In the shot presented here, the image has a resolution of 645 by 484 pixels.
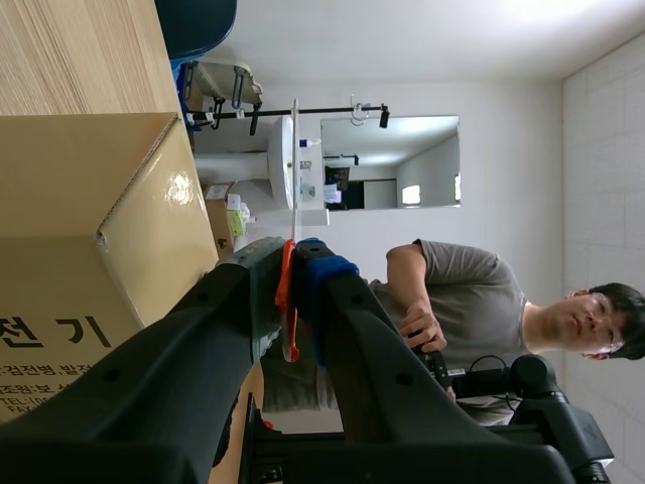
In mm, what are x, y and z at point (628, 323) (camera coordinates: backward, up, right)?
(-862, -185, 666)

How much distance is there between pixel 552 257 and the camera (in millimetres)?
2604

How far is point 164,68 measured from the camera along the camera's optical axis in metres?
0.445

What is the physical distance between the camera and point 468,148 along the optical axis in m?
2.577

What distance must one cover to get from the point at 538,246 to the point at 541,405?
200.1 centimetres

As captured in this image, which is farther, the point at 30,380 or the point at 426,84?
the point at 426,84

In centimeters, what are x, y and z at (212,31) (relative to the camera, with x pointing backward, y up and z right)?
(-49.4, 26.4, -14.7)

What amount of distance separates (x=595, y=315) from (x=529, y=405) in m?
0.256

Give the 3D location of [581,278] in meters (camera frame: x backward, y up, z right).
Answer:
(-2.451, -0.245, 1.589)

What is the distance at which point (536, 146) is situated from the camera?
8.374ft

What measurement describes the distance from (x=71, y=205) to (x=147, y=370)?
0.101m

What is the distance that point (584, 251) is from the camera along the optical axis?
7.893 ft

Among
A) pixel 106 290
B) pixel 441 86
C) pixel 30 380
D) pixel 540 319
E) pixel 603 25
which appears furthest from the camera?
pixel 441 86

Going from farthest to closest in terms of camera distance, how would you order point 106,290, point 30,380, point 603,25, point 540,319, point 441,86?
1. point 441,86
2. point 603,25
3. point 540,319
4. point 30,380
5. point 106,290

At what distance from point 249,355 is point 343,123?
269.8 cm

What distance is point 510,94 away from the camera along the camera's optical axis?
2.530 metres

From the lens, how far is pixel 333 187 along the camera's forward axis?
2.746m

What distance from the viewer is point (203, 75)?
6.483 ft

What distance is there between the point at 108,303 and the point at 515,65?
2.657m

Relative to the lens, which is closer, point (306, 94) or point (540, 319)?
point (540, 319)

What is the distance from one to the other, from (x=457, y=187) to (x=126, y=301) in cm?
265.9

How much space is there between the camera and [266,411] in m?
1.047

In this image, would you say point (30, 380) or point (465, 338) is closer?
point (30, 380)
